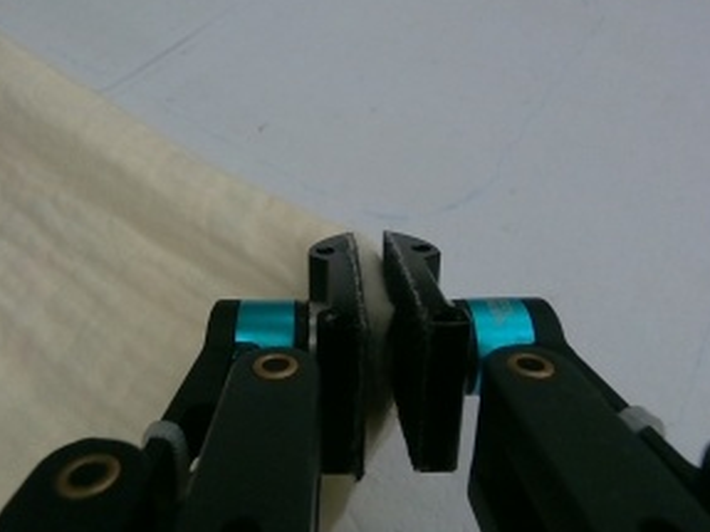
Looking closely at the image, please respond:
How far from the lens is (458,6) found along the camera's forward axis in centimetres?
23.5

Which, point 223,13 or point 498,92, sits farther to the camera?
point 223,13

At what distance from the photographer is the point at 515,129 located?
0.629ft

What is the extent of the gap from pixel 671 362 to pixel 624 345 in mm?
12

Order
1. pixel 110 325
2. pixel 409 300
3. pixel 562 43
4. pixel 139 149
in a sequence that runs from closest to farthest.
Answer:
pixel 409 300
pixel 110 325
pixel 139 149
pixel 562 43

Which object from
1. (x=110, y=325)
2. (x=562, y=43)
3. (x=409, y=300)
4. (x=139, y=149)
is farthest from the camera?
(x=562, y=43)

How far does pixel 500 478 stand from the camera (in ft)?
0.230

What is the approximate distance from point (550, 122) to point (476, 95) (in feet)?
0.092

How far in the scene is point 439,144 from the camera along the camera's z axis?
7.30 inches

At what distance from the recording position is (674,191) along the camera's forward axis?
0.179 m

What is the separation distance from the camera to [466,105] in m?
0.198

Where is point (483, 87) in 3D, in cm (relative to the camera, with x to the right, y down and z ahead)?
(4.8, -6.6, 20.4)

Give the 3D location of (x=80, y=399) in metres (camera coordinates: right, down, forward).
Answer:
(-0.068, 0.033, 0.127)

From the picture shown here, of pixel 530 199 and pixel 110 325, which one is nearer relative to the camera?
pixel 110 325

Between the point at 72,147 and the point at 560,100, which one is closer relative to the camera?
the point at 72,147

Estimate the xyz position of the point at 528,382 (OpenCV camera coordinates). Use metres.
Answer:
(0.021, 0.014, 0.069)

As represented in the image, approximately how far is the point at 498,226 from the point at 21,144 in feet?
0.503

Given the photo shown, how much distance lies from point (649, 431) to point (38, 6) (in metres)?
0.269

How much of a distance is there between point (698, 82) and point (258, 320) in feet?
0.684

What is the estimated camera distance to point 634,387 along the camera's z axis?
140 mm

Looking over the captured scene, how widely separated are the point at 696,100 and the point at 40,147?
23.0 centimetres

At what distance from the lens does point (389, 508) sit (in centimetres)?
11.9

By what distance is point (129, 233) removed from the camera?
0.147m
